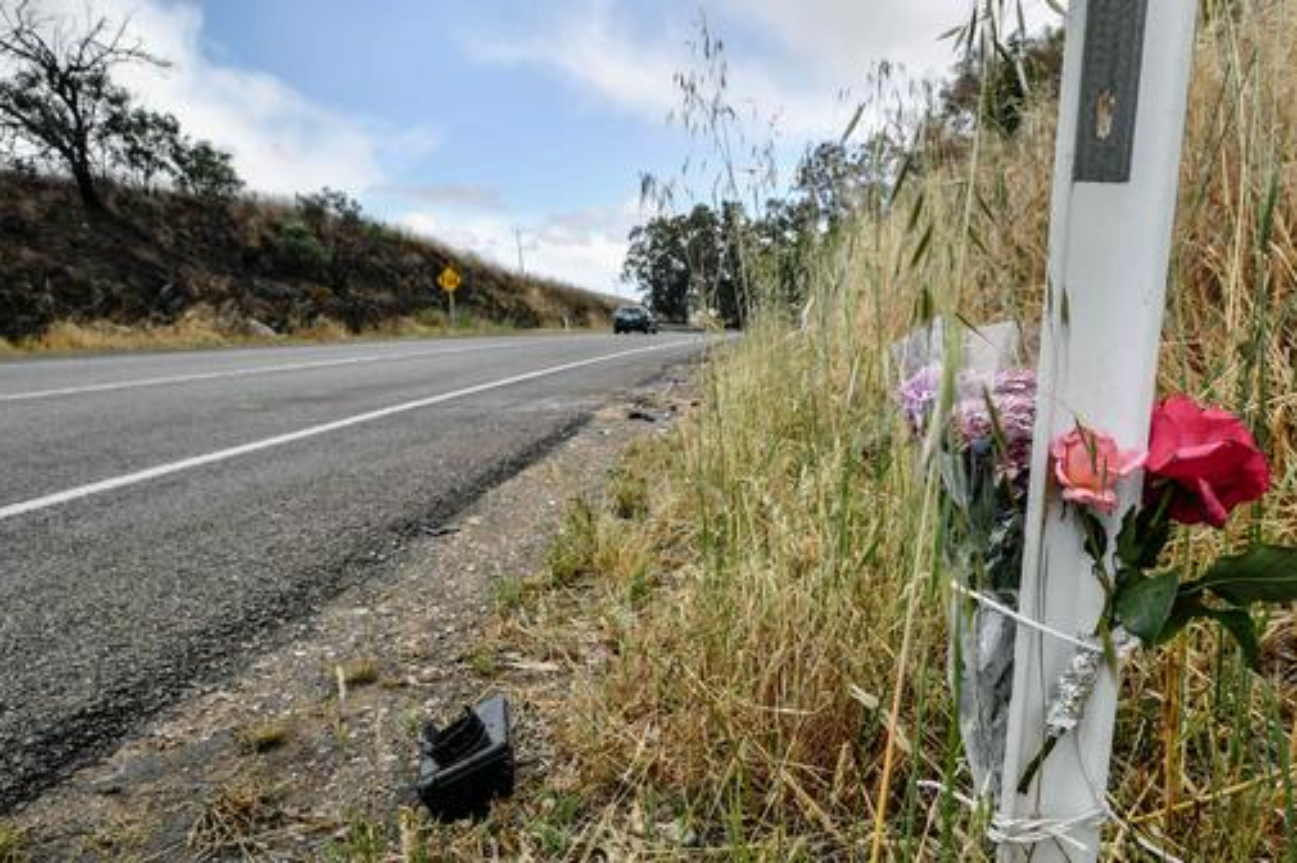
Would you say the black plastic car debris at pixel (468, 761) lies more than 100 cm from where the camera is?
yes

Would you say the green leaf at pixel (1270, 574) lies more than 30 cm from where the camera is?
yes

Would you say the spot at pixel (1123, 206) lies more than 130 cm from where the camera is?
no

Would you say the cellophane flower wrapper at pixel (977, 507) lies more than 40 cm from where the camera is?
yes

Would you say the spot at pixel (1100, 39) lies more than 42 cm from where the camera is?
yes

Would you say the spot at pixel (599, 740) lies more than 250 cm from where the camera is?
no

